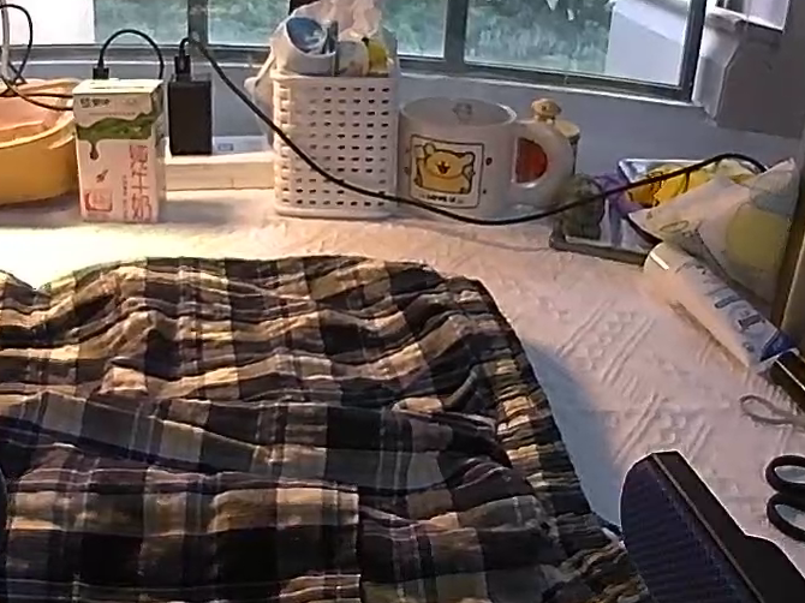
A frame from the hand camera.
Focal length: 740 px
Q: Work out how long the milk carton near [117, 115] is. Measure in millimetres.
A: 112
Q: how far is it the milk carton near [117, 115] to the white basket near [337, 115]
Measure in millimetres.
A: 168
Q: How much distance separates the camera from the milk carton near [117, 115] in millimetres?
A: 546
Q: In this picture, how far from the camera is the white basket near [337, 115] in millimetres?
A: 558
